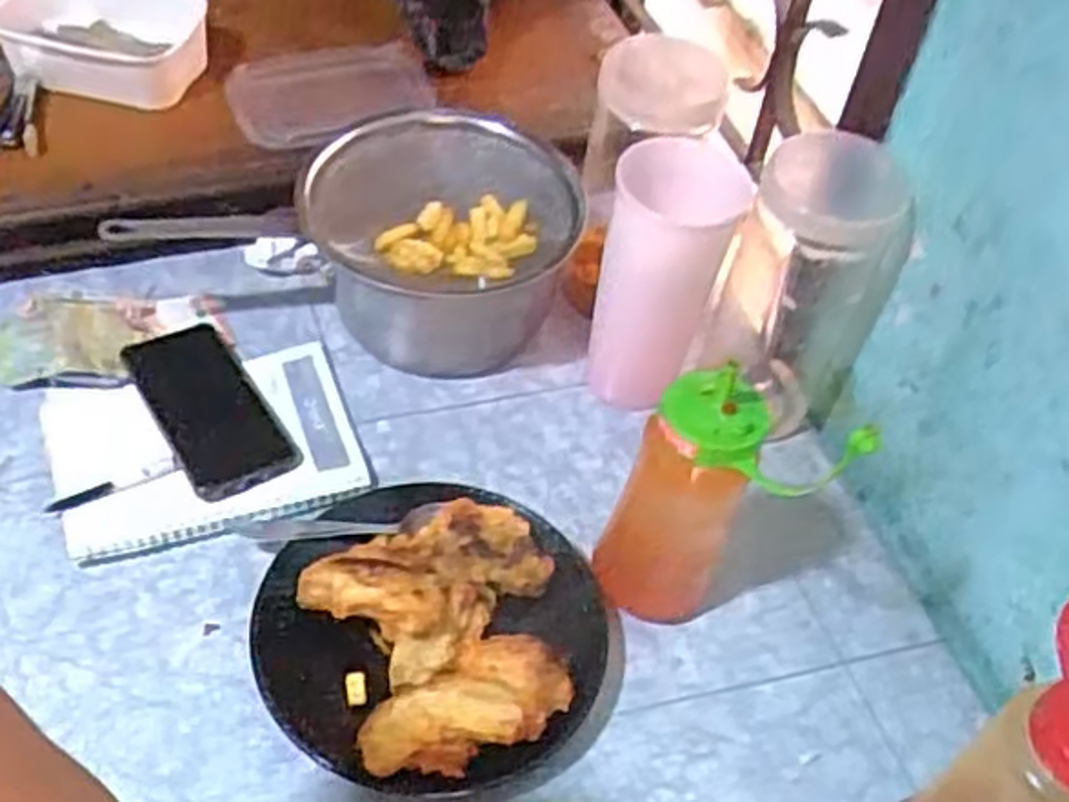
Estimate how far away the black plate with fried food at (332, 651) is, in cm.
68.3
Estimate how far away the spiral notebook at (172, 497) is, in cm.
78.5
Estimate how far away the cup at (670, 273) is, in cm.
77.0
